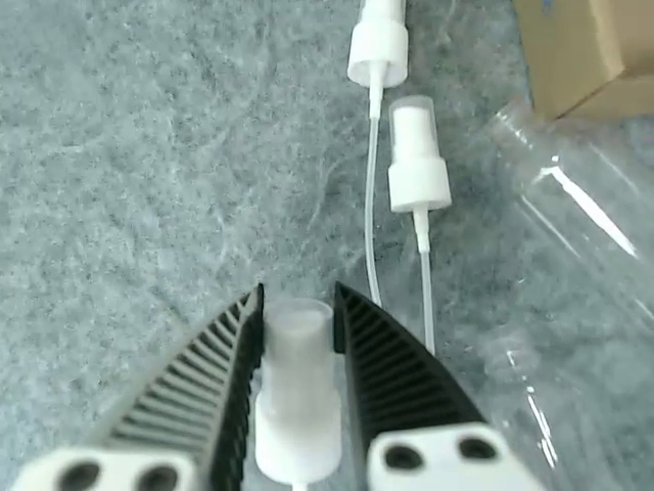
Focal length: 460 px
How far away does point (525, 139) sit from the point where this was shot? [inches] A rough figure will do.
around 7 inches
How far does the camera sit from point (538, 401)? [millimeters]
around 172 millimeters
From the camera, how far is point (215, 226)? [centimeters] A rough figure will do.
around 18 centimeters
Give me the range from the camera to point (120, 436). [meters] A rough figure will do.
around 0.08 meters
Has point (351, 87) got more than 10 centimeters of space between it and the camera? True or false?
true
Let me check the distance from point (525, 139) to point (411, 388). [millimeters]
around 121 millimeters
